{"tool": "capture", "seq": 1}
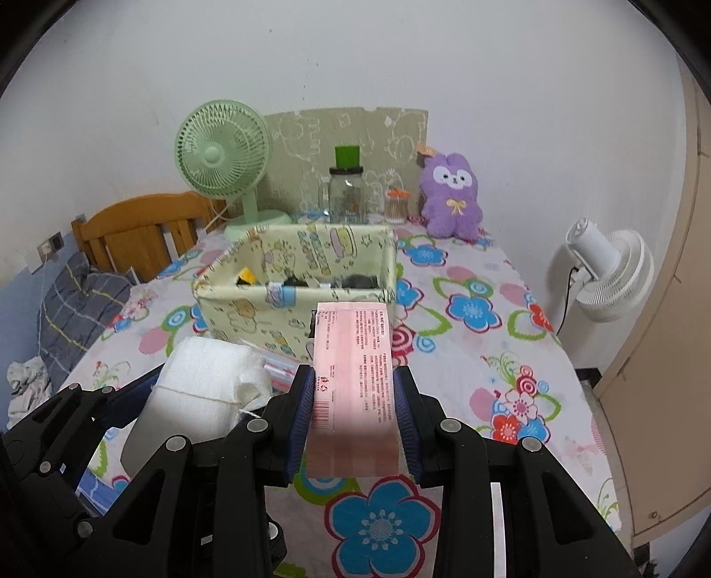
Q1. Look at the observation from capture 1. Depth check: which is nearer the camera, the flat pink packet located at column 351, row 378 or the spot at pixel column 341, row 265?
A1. The flat pink packet located at column 351, row 378

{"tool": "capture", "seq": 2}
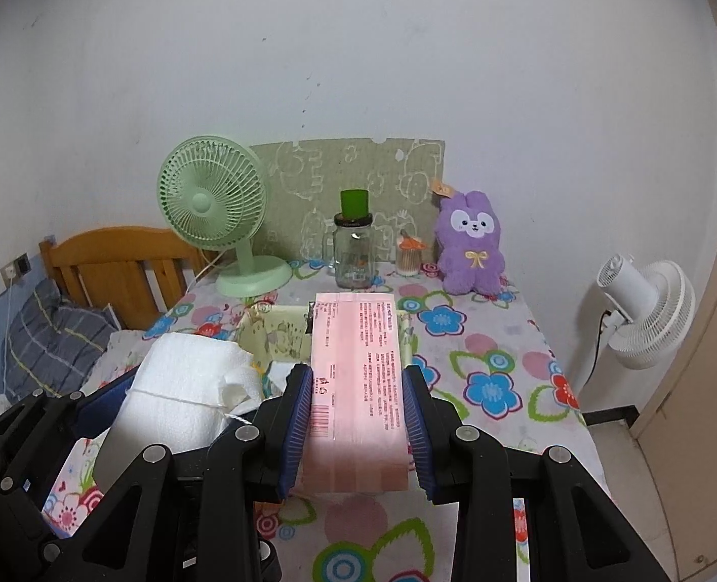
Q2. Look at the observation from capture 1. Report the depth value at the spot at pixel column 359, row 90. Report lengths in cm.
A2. Roughly 50.6cm

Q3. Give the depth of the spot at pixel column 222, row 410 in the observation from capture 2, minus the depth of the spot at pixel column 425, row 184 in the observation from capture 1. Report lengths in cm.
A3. -45.2cm

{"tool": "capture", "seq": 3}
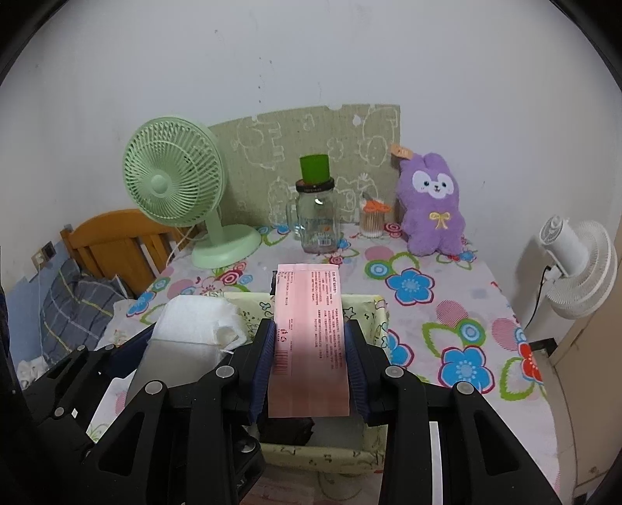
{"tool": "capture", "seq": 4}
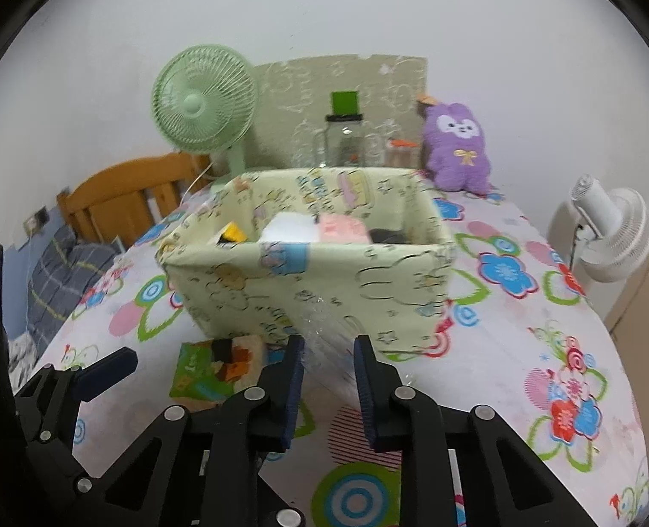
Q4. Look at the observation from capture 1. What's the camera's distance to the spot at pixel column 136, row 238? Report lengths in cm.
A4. Roughly 77.0cm

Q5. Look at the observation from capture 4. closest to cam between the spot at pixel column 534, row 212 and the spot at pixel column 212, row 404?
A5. The spot at pixel column 212, row 404

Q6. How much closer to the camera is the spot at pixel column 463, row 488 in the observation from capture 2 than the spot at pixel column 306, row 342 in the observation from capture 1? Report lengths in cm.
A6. 19.7cm

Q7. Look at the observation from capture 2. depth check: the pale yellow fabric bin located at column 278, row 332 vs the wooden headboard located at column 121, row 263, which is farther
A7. The wooden headboard

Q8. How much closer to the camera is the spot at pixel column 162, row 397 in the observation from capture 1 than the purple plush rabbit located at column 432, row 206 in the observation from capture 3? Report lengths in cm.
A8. 29.8cm

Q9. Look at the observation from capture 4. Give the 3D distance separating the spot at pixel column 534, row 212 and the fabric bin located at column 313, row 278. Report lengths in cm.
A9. Roughly 75.7cm

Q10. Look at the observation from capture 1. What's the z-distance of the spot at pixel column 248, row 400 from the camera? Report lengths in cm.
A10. Roughly 10.9cm

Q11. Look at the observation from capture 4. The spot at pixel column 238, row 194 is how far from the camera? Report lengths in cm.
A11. Roughly 26.7cm

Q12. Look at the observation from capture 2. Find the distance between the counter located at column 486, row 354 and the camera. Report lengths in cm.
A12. Roughly 42.9cm

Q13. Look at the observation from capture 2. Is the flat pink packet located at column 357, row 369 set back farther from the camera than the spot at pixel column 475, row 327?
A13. No

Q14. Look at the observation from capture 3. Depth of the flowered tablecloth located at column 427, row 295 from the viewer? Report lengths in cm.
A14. Roughly 34.2cm

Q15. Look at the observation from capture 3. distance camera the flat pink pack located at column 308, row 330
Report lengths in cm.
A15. Roughly 12.2cm

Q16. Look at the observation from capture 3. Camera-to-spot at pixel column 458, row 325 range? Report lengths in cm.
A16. Roughly 28.4cm

